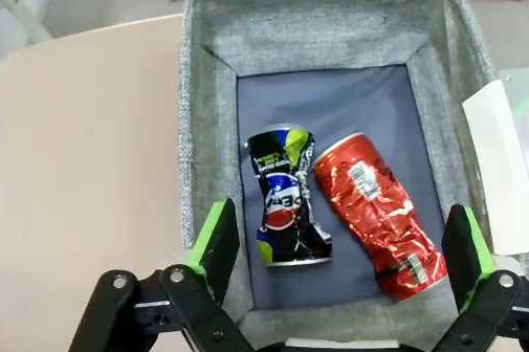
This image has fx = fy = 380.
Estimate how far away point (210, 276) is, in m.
0.11
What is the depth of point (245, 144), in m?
0.32
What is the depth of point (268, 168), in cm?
28.3
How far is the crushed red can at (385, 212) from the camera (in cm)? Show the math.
Physical span ~ 4.7 cm
Endpoints: (353, 232), (408, 199)
Span in the image = sqrt((408 - 353)**2 + (232 - 199)**2) = 64 px
Distance from the camera = focal length * physical span / span in the image = 380 * 4.7 / 64 = 27.9 cm
